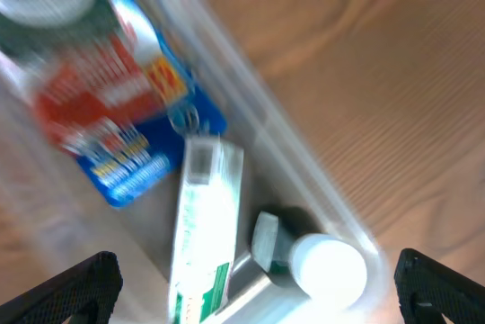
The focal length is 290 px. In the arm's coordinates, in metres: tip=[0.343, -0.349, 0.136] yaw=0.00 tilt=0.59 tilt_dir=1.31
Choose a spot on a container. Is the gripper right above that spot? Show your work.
Container: pixel (30, 176)
Where the gripper would land: (222, 230)
Offset right in the picture ~ -0.146 m
Offset up in the picture ~ 0.035 m
Picture right, in the arm's axes = (cos(yaw), sin(yaw)) = (cos(0.00), sin(0.00)) = (1.000, 0.000)
Picture up, in the arm's axes = (-sin(yaw), cos(yaw)) = (0.000, 1.000)
Move = offset right * picture right + offset up * picture up = -0.146 * (1.000, 0.000) + 0.035 * (0.000, 1.000) = (-0.146, 0.035) m
New position = tip + move = (0.343, -0.349) + (-0.146, 0.035) = (0.197, -0.314) m
Length of the move = sqrt((-0.146)**2 + 0.035**2) = 0.150 m
Lined up (within 0.02 m)? 0.150 >= 0.02, so no
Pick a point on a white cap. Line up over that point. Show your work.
White cap: pixel (327, 264)
Where the gripper would land: (222, 230)
Offset right in the picture ~ 0.042 m
Offset up in the picture ~ -0.008 m
Picture right, in the arm's axes = (cos(yaw), sin(yaw)) = (cos(0.00), sin(0.00)) = (1.000, 0.000)
Picture up, in the arm's axes = (-sin(yaw), cos(yaw)) = (0.000, 1.000)
Move = offset right * picture right + offset up * picture up = 0.042 * (1.000, 0.000) + (-0.008) * (0.000, 1.000) = (0.042, -0.008) m
New position = tip + move = (0.343, -0.349) + (0.042, -0.008) = (0.385, -0.357) m
Length of the move = sqrt(0.042**2 + (-0.008)**2) = 0.043 m
Already lined up (within 0.02 m)? 0.043 >= 0.02, so no
